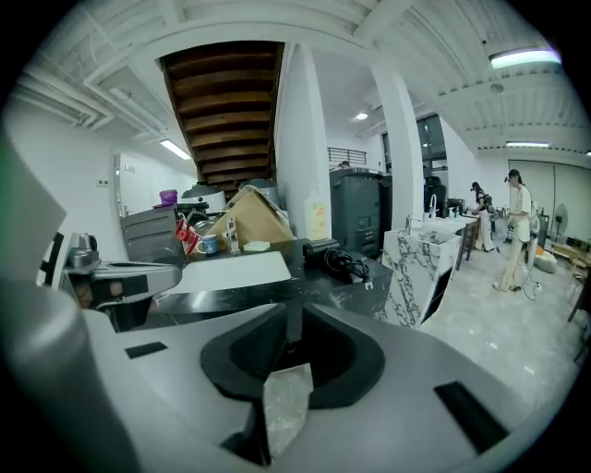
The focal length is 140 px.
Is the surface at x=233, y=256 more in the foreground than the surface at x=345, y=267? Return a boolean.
false
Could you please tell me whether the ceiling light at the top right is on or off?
The ceiling light at the top right is on.
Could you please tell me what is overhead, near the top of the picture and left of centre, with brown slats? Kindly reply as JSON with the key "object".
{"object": "the underside of a staircase"}
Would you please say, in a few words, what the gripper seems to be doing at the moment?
Facing a cluttered table, task unclear
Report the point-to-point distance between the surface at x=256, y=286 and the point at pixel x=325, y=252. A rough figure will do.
24cm
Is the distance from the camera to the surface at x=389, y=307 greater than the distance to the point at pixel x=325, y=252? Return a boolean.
true
